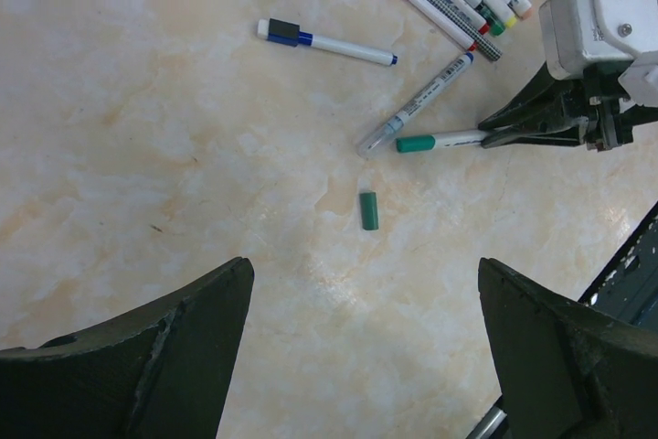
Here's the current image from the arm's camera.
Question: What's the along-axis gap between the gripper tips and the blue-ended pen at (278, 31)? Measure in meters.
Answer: Close to 0.210 m.

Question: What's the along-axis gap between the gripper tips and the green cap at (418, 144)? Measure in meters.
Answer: Close to 0.175 m.

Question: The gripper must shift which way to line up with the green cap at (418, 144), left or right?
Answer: My answer: right.

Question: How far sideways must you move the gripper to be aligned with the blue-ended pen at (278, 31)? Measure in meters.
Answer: Looks like 0.063 m left.

